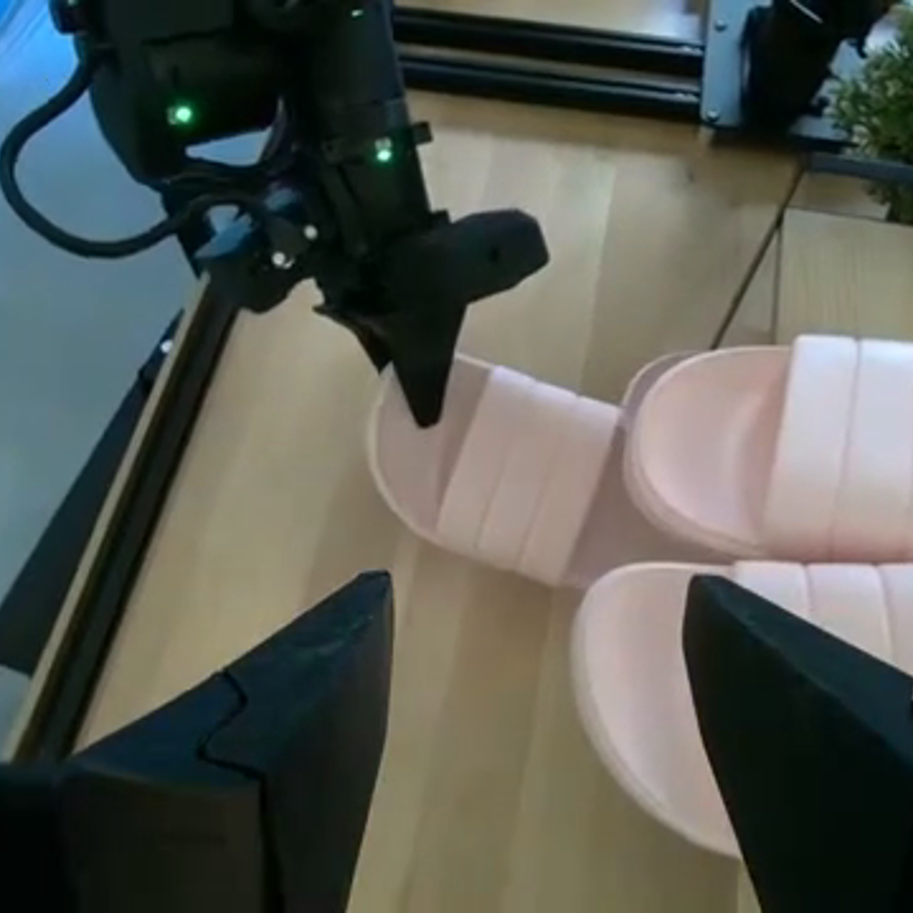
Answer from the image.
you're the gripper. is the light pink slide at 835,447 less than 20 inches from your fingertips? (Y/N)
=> Y.
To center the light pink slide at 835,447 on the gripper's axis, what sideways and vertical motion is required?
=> 4.9 inches to the right and 1.6 inches down.
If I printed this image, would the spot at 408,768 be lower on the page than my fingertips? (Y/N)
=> Y.
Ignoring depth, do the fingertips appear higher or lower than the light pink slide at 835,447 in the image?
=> Lower.
